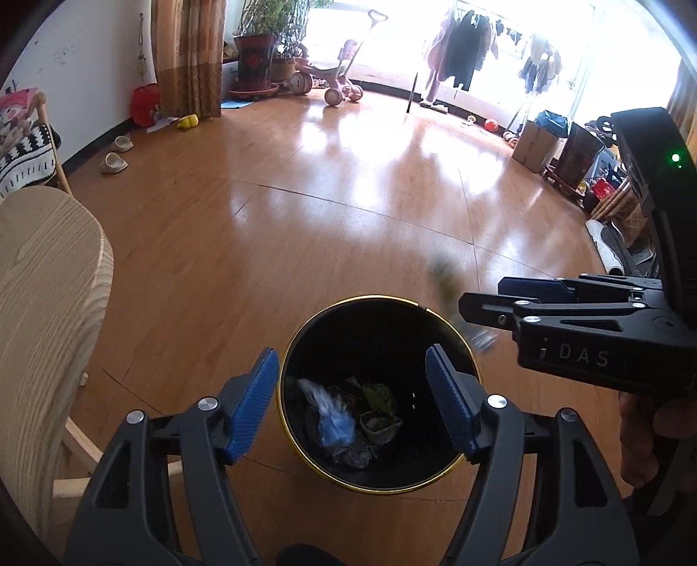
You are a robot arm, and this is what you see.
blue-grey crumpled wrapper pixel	column 333, row 422
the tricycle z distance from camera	169 cm
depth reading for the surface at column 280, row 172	98 cm
